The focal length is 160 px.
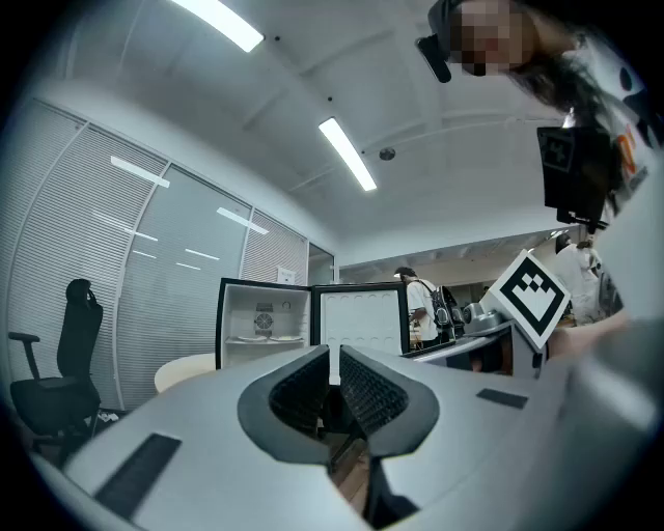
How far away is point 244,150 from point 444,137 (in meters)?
3.039

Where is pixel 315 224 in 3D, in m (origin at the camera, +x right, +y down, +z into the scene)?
(-0.354, -0.826, 3.012)

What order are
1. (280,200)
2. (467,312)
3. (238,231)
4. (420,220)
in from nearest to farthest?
(467,312), (238,231), (280,200), (420,220)

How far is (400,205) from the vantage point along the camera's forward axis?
9.361 feet

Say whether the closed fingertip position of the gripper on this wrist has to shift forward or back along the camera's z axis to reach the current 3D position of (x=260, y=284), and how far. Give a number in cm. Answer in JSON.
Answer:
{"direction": "forward", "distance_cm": 51.4}

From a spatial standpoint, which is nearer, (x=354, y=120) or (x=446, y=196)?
(x=354, y=120)

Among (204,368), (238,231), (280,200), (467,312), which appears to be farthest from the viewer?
(280,200)

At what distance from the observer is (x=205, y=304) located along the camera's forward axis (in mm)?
1204

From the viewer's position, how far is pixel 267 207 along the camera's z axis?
205.3cm

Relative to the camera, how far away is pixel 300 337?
2.316 feet

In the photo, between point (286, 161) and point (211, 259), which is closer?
point (211, 259)

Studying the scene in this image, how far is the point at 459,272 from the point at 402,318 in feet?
10.557

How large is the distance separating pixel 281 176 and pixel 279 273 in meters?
1.663

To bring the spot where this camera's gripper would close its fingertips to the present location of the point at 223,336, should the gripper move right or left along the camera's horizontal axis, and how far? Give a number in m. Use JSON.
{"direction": "left", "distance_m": 0.435}

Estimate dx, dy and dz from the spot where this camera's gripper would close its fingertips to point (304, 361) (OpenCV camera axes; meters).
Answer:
(-0.025, 0.001, -0.029)

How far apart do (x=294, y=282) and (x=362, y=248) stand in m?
1.588

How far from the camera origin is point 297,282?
7.506ft

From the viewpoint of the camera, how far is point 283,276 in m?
2.106

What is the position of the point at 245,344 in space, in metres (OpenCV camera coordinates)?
(-0.443, 0.394, 0.675)

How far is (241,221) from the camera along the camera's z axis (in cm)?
167.9

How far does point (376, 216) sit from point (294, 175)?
180.8 centimetres

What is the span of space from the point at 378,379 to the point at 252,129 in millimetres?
2971

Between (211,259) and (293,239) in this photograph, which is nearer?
(211,259)

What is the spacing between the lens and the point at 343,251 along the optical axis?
11.015 feet

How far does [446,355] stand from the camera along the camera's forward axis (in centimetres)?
9.3

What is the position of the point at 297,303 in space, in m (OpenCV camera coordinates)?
(-0.201, 0.204, 0.836)

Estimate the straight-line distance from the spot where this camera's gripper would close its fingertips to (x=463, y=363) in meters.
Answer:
0.093
